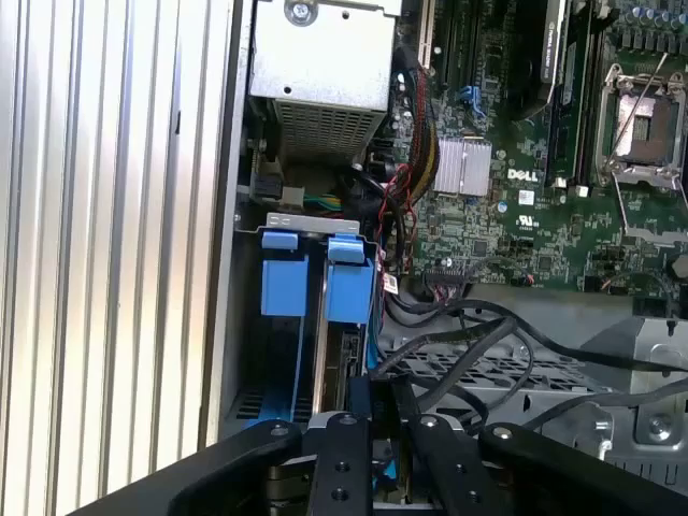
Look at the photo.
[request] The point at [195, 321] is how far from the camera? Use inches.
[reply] 13.4 inches
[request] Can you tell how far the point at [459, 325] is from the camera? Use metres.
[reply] 0.358 metres
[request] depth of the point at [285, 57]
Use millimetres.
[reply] 188 millimetres
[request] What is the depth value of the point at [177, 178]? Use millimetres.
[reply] 336 millimetres
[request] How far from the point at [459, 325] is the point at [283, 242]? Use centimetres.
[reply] 21.3 centimetres
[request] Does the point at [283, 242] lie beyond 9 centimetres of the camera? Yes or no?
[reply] yes
